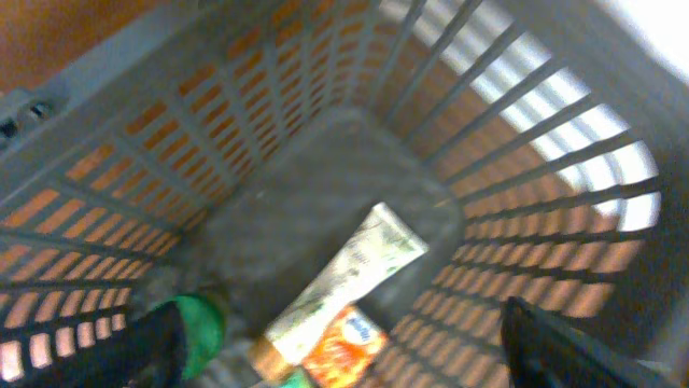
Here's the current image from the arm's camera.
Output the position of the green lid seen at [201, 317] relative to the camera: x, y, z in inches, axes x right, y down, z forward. -4.7, 4.0, 11.4
